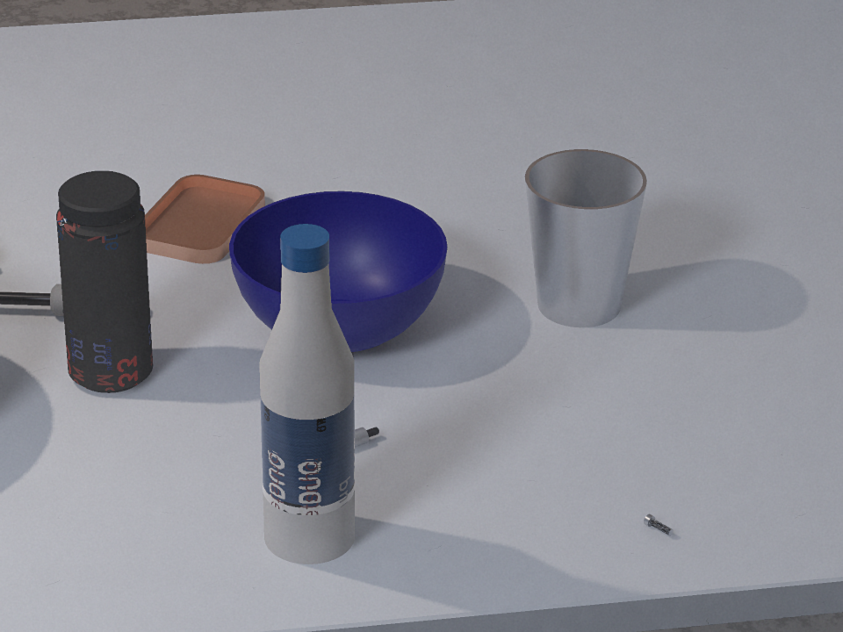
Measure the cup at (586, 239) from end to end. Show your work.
Real size ≈ 13.3 cm
Edges: (586, 149), (586, 326)
Size in pixels = 326 − 149 = 177 px
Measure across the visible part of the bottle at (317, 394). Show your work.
Real size ≈ 5.9 cm
Edges: (260, 394), (354, 394)
Size in pixels = 354 − 260 = 94 px
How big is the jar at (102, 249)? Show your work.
Real size ≈ 16.0 cm
Edges: (97, 171), (113, 393)
Size in pixels = √((113 − 97)² + (393 − 171)²) = 223 px
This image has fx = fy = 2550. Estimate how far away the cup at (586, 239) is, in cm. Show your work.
Depth = focal length × real size ÷ size in pixels = 2550 × 13.3 ÷ 177 = 191.6 cm
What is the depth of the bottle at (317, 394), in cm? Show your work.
Depth = focal length × real size ÷ size in pixels = 2550 × 5.9 ÷ 94 = 160.1 cm
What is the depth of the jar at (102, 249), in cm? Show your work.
Depth = focal length × real size ÷ size in pixels = 2550 × 16.0 ÷ 223 = 183.0 cm
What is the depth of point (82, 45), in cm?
229.5
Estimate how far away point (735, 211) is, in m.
2.06
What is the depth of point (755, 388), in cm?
184.3
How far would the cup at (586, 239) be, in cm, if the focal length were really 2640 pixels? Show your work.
Depth = focal length × real size ÷ size in pixels = 2640 × 13.3 ÷ 177 = 198.4 cm
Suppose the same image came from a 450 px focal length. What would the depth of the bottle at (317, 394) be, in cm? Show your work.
Depth = focal length × real size ÷ size in pixels = 450 × 5.9 ÷ 94 = 28.2 cm
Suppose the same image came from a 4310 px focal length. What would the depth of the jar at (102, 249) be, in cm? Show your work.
Depth = focal length × real size ÷ size in pixels = 4310 × 16.0 ÷ 223 = 309.2 cm
